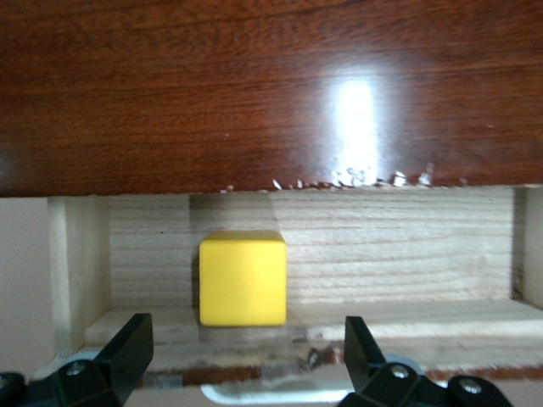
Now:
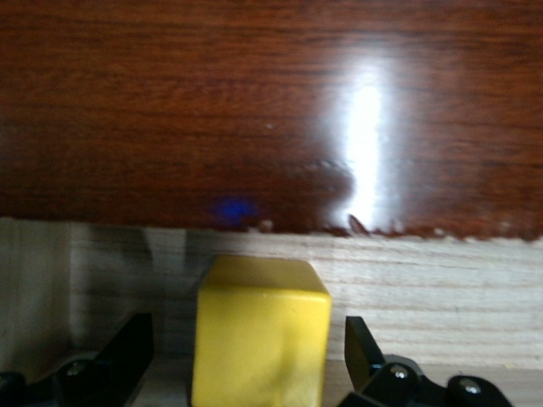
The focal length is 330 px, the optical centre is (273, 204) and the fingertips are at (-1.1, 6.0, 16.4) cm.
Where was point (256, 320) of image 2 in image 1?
[238, 261]
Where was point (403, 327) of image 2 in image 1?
[354, 275]
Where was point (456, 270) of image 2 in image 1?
[389, 229]
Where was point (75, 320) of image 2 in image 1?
[115, 286]
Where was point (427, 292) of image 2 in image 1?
[369, 248]
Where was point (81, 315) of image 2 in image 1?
[119, 283]
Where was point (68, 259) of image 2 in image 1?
[108, 242]
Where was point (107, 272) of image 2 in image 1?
[135, 250]
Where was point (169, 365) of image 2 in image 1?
[184, 313]
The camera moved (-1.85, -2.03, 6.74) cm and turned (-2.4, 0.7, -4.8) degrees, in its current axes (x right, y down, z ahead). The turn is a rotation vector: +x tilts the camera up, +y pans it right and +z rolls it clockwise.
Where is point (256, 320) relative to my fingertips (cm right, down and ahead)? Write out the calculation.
Match in image 1: (238, 261)
Lens distortion: small
Without the rotation = (238, 261) rotated by (2.4, -0.7, 4.8) degrees = (230, 244)
Disparity in y = 244 − 320 = -76 px
Pixels from centre = 244 − 204 = 40 px
Depth = (focal length × move down − pixels from centre × move ahead) ÷ disparity = (330 × (-2.03) − 40 × 6.74) ÷ (-76) = (-669.9 − 269.6) ÷ (-76) = -939.5 ÷ (-76) = 12.4 cm
Right of the camera = (x − centre x) × depth ÷ focal length = (256 − 273) × 12.4 ÷ 330 = -0.6 cm
Down from the camera = (y − centre y) × depth ÷ focal length = (320 − 204) × 12.4 ÷ 330 = 4.4 cm
Offset = (right, down, depth) − fingertips = (-0.6, 4.4, 12.4) − (-1.1, 6.0, 16.4) = (0.5, -1.6, -4.0) cm
Between the fingers? no
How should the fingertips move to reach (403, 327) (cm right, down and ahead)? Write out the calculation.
Match in image 1: (354, 275)
Lens distortion: small
Without the rotation = (354, 275) rotated by (2.4, -0.7, 4.8) degrees = (344, 267)
Disparity in y = 267 − 327 = -60 px
Pixels from centre = 267 − 204 = 63 px
Depth = (focal length × move down − pixels from centre × move ahead) ÷ disparity = (330 × (-2.03) − 63 × 6.74) ÷ (-60) = (-669.9 − 424.62) ÷ (-60) = -1094.52 ÷ (-60) = 18.2 cm
Right of the camera = (x − centre x) × depth ÷ focal length = (403 − 273) × 18.2 ÷ 330 = 7.2 cm
Down from the camera = (y − centre y) × depth ÷ focal length = (327 − 204) × 18.2 ÷ 330 = 6.8 cm
Offset = (right, down, depth) − fingertips = (7.2, 6.8, 18.2) − (-1.1, 6.0, 16.4) = (8.3, 0.8, 1.8) cm
Between the fingers? no
